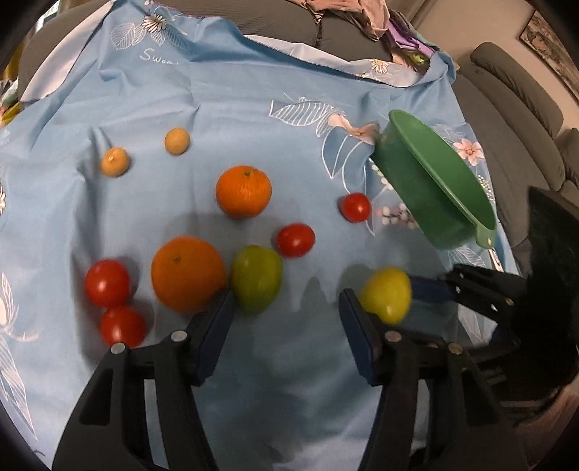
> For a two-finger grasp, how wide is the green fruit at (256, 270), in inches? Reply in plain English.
A grasp on the green fruit at (256, 270) requires a jaw opening of about 1.2 inches.
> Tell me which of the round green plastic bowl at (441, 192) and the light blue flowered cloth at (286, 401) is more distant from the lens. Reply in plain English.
Out of the round green plastic bowl at (441, 192) and the light blue flowered cloth at (286, 401), the one further from the camera is the round green plastic bowl.
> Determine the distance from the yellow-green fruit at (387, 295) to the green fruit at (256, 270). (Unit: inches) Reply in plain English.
Between the yellow-green fruit at (387, 295) and the green fruit at (256, 270), the distance is 3.1 inches.
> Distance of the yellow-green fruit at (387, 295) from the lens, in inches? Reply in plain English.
The distance from the camera to the yellow-green fruit at (387, 295) is 4.8 inches.
